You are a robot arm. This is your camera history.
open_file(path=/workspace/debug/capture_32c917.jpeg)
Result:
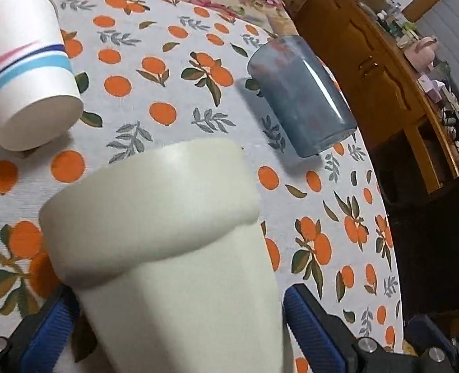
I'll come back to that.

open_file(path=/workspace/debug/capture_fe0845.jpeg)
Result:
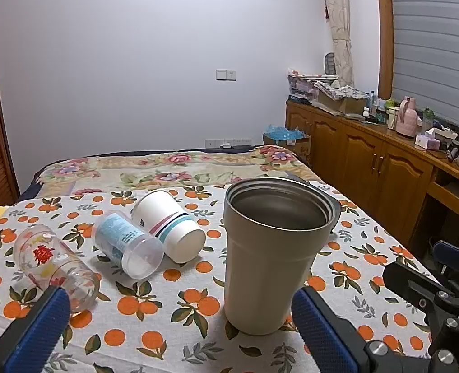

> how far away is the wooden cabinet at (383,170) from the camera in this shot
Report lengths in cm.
147.2 centimeters, roughly.
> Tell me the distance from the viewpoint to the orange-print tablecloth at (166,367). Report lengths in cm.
It's roughly 19.8 centimeters from the lens.
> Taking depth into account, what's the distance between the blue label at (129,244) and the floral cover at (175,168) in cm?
Straight line: 108.9 centimeters.
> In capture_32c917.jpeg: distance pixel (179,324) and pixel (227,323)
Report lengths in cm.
Straight line: 1.6 centimeters.
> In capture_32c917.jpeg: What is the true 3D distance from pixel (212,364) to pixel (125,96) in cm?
17.6 centimeters or so.
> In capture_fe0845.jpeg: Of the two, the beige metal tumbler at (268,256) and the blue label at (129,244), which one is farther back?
My answer is the blue label.
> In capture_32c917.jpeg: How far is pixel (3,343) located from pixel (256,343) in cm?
Estimated: 8.5 centimeters.
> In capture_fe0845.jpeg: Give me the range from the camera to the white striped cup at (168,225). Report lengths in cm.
Depth: 32.0 centimeters.
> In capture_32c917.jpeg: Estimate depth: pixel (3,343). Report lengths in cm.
Somewhere near 5.3 centimeters.
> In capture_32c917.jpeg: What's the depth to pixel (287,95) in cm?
22.0 centimeters or so.
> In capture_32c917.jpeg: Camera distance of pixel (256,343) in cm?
Roughly 8.4 centimeters.
